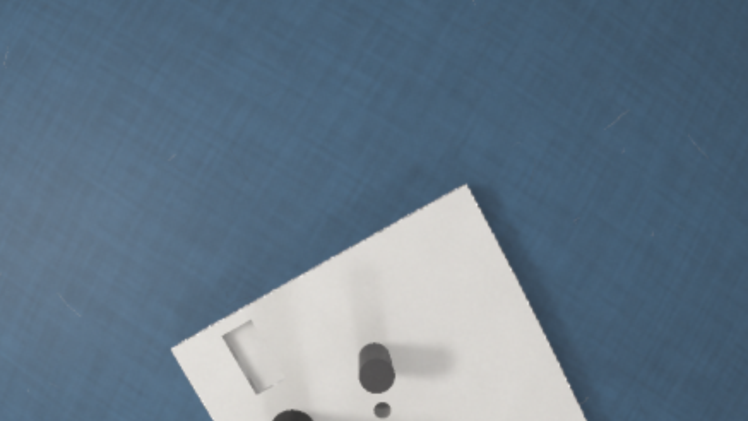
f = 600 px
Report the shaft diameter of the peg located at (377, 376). 1.4 cm
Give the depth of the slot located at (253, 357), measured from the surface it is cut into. 0.6 cm
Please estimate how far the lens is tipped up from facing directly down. 2°
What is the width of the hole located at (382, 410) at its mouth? 0.8 cm
